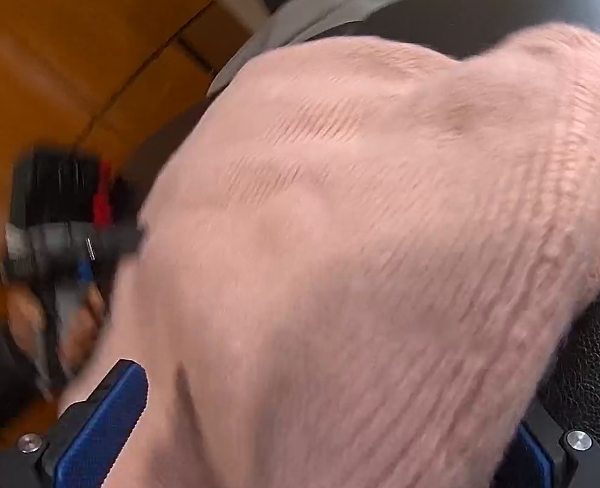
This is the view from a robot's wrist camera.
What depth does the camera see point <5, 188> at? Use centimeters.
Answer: It's roughly 88.9 centimeters from the lens.
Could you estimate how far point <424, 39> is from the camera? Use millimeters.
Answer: Roughly 306 millimeters.
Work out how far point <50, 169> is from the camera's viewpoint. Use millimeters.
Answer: Roughly 236 millimeters from the viewpoint.
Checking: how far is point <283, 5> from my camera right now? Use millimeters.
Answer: Around 993 millimeters.
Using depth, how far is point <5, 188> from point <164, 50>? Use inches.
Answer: It comes to 30.0 inches.
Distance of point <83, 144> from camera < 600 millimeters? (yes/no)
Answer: no
